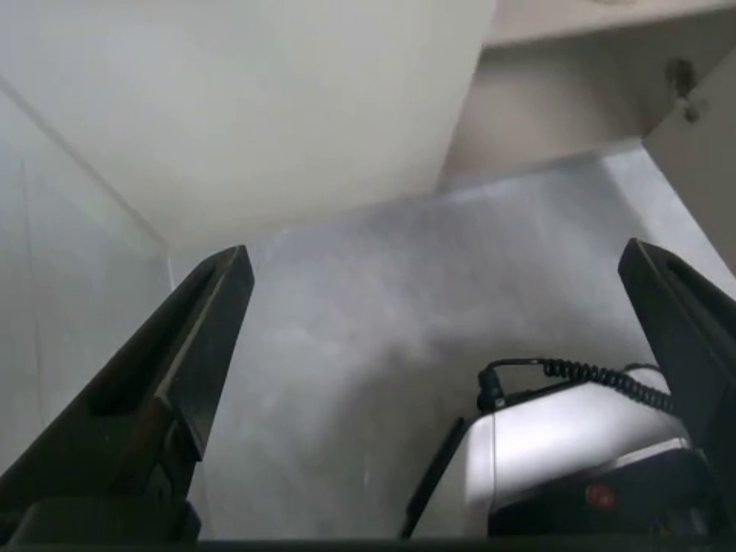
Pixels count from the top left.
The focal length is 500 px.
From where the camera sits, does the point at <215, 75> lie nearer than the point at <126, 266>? Yes.
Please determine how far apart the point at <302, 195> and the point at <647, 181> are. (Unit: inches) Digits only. 26.9
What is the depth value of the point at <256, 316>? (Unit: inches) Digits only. 31.8
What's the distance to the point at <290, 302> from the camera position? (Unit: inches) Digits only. 32.4
